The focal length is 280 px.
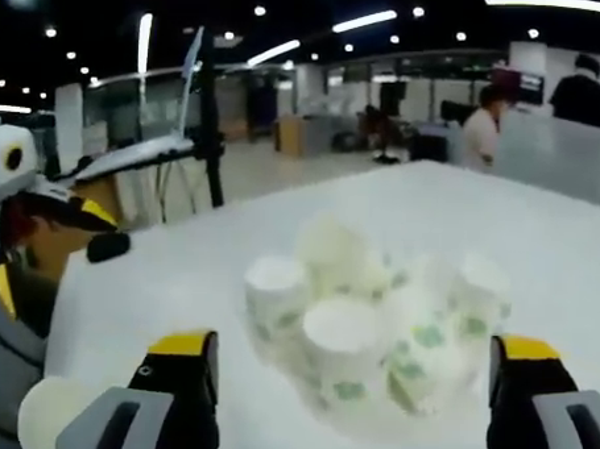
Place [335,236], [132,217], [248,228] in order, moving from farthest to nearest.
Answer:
[132,217], [248,228], [335,236]

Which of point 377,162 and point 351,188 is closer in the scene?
point 351,188

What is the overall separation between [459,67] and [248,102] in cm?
416.7

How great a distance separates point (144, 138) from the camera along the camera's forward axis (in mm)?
4903

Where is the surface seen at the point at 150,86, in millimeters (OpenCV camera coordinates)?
(-3199, -2726, 4659)

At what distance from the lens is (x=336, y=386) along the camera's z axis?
0.151 m

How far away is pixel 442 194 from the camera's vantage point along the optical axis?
633 millimetres

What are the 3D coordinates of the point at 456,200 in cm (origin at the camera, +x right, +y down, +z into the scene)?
(37.0, -5.5, 58.8)

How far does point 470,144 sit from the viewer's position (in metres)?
1.845

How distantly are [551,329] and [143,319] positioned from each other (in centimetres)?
46.2

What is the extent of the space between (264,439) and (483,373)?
18.8 centimetres

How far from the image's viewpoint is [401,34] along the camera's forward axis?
4265 millimetres

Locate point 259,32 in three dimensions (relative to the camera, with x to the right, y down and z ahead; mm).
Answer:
(-951, -3630, 4415)

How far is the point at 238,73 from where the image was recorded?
502.4 centimetres

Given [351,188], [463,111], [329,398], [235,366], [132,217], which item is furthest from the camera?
[463,111]

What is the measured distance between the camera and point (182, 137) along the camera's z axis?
1.735ft

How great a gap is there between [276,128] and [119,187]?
3.837 meters

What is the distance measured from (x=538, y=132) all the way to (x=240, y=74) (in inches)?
218.97

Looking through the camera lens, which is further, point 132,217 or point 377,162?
point 377,162

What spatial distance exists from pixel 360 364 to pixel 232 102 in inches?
232.39

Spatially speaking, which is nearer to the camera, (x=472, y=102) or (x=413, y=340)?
(x=413, y=340)

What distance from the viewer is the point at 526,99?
6.148ft

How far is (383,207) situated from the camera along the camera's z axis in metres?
0.573
